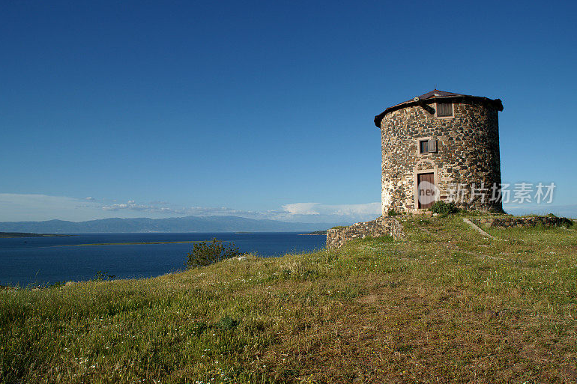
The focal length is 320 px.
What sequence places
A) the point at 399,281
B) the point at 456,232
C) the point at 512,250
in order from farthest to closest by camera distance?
1. the point at 456,232
2. the point at 512,250
3. the point at 399,281

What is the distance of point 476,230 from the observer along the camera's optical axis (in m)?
18.4

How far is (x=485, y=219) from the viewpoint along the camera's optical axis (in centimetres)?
2018

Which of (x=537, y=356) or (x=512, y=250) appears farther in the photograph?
(x=512, y=250)

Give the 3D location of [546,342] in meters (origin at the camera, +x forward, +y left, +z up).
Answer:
(5.57, -4.47, -2.61)

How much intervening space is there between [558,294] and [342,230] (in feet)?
55.9

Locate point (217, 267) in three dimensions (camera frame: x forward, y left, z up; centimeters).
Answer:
(1655, 371, -397)

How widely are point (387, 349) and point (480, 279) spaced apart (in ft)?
17.4

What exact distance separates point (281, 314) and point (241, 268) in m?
7.58

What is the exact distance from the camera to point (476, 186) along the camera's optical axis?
24.0 meters

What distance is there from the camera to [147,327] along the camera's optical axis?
21.7 ft

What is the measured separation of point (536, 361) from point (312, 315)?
3971 millimetres

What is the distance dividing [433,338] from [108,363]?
5637 millimetres

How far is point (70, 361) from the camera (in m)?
5.06

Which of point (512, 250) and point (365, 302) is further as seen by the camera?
point (512, 250)

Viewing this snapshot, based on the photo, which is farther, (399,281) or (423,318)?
(399,281)

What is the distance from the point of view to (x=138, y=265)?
71.2 m

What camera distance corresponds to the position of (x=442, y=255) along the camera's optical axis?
12.9 metres

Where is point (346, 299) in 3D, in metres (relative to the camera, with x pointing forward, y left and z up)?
(8.16, -1.49, -2.77)

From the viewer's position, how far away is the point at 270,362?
5.25 meters

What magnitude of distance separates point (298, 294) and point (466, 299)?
13.7 feet

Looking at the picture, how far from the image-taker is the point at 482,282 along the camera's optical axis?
888 cm

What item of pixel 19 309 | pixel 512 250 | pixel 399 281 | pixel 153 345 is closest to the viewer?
pixel 153 345
